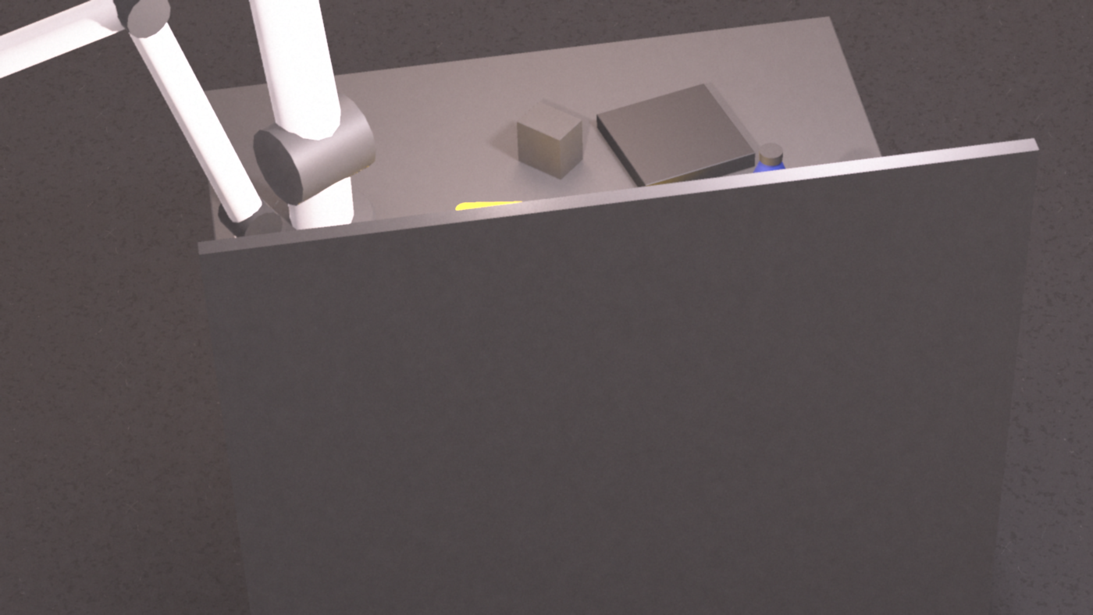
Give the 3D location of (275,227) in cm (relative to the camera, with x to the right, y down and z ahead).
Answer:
(-33.6, -9.9, 372.0)

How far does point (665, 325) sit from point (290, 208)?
0.712 metres

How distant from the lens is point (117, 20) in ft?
11.166

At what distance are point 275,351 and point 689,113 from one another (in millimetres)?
955

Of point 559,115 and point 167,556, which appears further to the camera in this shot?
point 167,556

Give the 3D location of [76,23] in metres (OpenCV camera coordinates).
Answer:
(-0.534, -0.322, 3.405)

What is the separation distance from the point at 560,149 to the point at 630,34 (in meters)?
1.335

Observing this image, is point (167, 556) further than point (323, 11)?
No

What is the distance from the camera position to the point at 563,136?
393.9 centimetres

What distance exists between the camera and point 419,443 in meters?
3.407

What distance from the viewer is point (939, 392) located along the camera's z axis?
3483mm

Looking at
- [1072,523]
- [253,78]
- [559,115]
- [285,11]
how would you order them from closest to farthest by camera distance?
[285,11], [559,115], [1072,523], [253,78]

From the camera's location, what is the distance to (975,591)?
12.259 ft

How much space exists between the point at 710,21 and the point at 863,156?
1.311 m

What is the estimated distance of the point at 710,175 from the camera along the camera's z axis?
396.6 cm

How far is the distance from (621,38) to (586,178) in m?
1.294

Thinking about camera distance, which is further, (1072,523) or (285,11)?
(1072,523)

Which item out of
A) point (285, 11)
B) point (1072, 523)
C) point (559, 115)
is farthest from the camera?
point (1072, 523)

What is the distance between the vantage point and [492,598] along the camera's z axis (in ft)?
11.822

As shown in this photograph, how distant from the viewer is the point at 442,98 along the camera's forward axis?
4.114 meters

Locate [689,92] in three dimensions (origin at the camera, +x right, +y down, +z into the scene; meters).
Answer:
(0.194, -0.292, 4.069)

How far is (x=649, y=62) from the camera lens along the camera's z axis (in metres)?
4.159

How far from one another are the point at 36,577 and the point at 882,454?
1.413 metres
